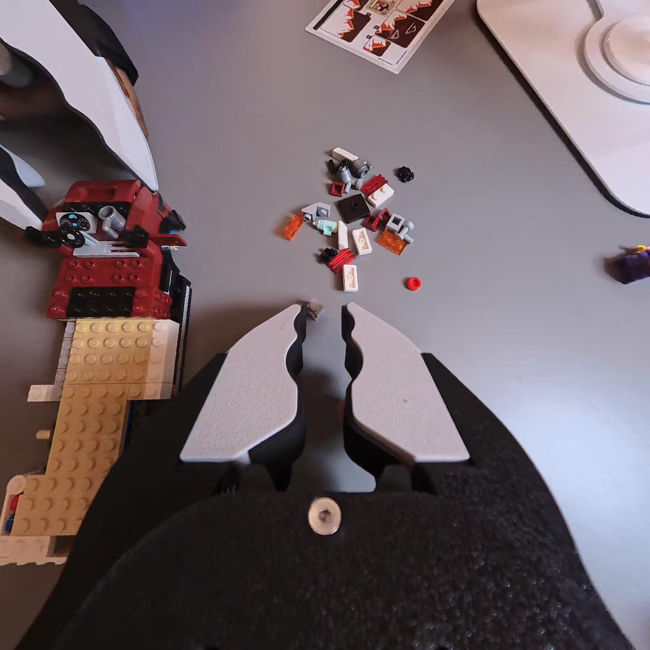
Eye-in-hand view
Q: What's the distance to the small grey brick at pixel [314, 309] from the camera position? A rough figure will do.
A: Depth: 15 cm.
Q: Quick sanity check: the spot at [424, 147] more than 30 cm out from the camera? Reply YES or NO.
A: NO
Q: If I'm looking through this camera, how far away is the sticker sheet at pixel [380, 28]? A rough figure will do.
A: Maybe 22 cm.
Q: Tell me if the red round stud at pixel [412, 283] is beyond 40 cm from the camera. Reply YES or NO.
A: NO
